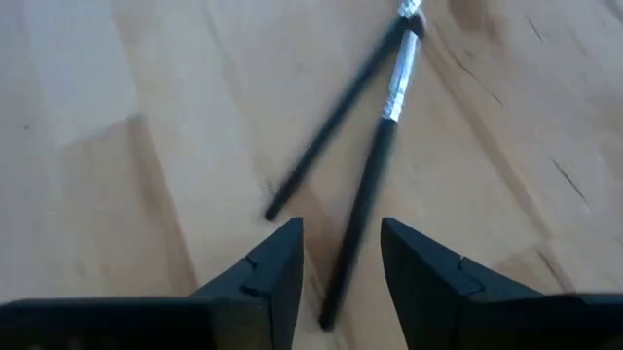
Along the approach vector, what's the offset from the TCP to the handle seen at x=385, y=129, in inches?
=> ~1.2 in
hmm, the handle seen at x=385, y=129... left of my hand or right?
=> right
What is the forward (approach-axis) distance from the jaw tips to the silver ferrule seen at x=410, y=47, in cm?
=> ~5.4 cm
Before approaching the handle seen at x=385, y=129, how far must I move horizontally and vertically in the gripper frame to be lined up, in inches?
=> right by 0.7 in, up by 1.1 in
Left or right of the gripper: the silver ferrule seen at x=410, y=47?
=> right
